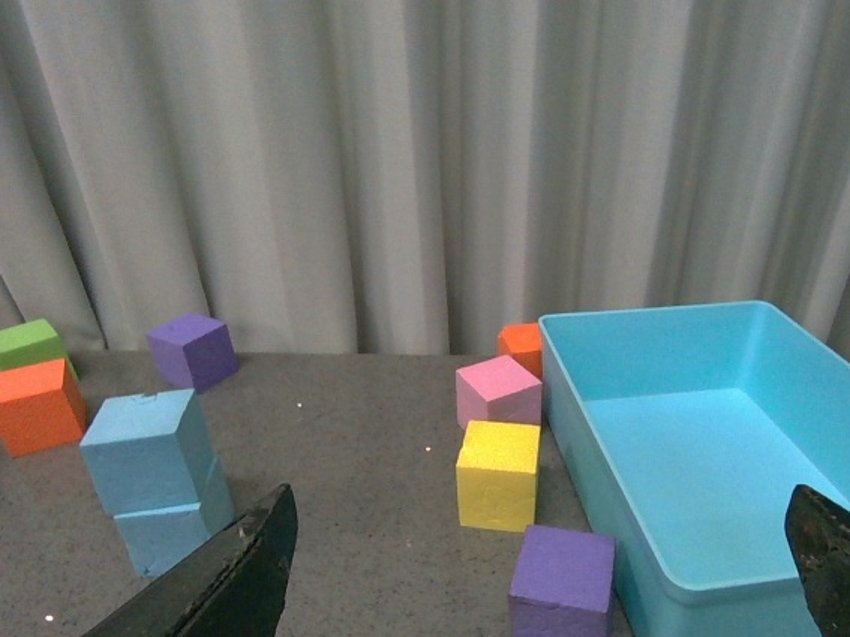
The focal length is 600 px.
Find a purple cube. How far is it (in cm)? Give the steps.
Pixel: (561, 591)
Edges: (511, 592), (610, 606)
Size in the image = √((610 − 511)² + (606 − 592)²) = 100 px
True size ≈ 5.6 cm
Depth = focal length × true size / size in the image = 600 × 5.6 / 100 = 33.6 cm
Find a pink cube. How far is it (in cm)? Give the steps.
Pixel: (498, 390)
Edges: (456, 393), (541, 388)
Size in the image = √((541 − 456)² + (393 − 388)²) = 85 px
True size ≈ 7.9 cm
Depth = focal length × true size / size in the image = 600 × 7.9 / 85 = 55.8 cm
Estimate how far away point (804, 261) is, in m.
0.691
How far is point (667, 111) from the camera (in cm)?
57.7
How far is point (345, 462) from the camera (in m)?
0.539
